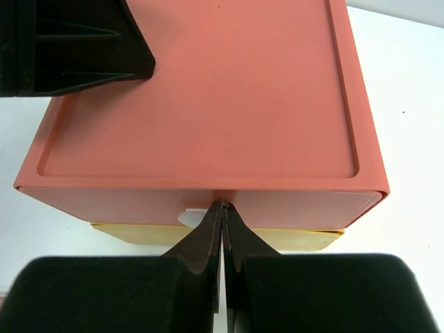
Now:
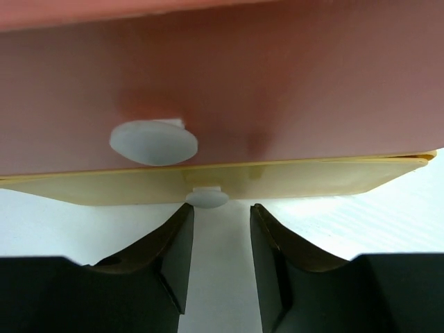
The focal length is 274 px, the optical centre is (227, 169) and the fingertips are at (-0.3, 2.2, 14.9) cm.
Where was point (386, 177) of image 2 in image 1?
[324, 241]
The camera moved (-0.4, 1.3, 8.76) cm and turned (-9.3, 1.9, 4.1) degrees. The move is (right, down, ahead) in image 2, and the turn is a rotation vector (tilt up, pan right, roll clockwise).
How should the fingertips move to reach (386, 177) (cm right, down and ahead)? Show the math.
Same point in image 1: (324, 241)
Lens distortion: small
Without the rotation = (324, 241) rotated by (9.3, -1.9, -4.1) degrees = (315, 188)
Shift in x = 315 - 386 = -71 px
Pixels from centre = 315 - 227 = 88 px
Depth = (focal length * move right - pixels from centre * move ahead) / shift = (274 * (-0.4) - 88 * 8.76) / (-71) = (-109.6 - 770.88) / (-71) = -880.48 / (-71) = 12.4 cm
Right of the camera = (x - centre x) * depth / focal length = (386 - 227) * 12.4 / 274 = 7.2 cm
Down from the camera = (y - centre y) * depth / focal length = (177 - 169) * 12.4 / 274 = 0.4 cm
From the fingertips = (right, down, depth) - fingertips = (7.2, 0.4, 12.4) - (-0.3, 2.2, 14.9) = (7.5, -1.8, -2.5) cm
Is that point where the fingertips would close? no
